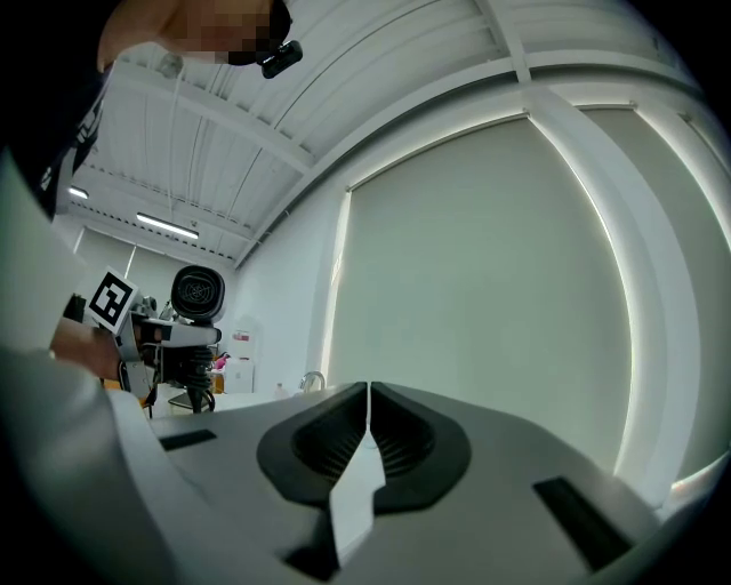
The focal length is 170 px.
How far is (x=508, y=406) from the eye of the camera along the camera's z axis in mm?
503

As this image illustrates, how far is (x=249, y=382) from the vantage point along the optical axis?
160.4 centimetres

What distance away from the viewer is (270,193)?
1977 mm

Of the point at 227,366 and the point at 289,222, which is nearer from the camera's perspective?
the point at 227,366

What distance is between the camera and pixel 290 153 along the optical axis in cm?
131.9

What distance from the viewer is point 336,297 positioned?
1.28 m

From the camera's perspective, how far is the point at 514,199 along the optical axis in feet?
2.16

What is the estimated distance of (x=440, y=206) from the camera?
926mm

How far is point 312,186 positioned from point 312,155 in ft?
1.23

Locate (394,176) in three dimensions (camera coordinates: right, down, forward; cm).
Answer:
(22.5, -95.3, 124.1)

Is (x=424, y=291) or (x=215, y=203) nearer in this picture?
(x=424, y=291)

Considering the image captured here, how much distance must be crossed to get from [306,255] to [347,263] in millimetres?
391

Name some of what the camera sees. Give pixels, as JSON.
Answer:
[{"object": "dryer", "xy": [198, 293]}]

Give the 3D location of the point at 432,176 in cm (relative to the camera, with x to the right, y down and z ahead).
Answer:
(44.7, -80.1, 100.9)

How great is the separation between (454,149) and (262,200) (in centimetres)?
244.1

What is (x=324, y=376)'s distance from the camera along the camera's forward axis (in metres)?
1.11

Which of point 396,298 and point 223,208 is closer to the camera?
point 396,298

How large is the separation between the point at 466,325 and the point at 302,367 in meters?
1.02
